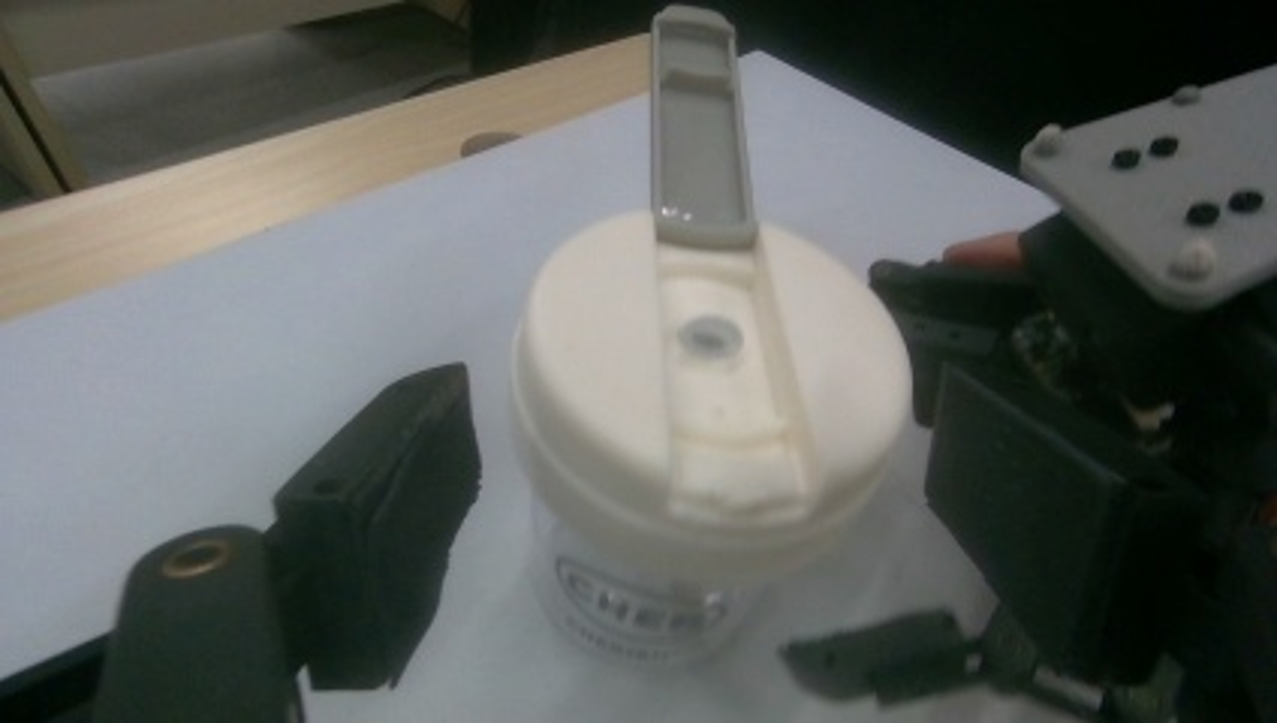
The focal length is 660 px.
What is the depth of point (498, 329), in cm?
28.3
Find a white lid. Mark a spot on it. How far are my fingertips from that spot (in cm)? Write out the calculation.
Where the fingertips would meet: at (694, 405), depth ≈ 11.4 cm
White lid: at (712, 363), depth ≈ 12.5 cm
Forward = object depth - fingertip depth = 12.5 - 11.4 = 1.1 cm
Right of the fingertips ≈ 0.4 cm
Down from the fingertips ≈ -0.7 cm
Total distance = √(forward² + right² + down²) = √(1.1² + 0.4² + (-0.7)²) = 1.4 cm
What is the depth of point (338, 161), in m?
0.384
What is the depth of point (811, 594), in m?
0.224
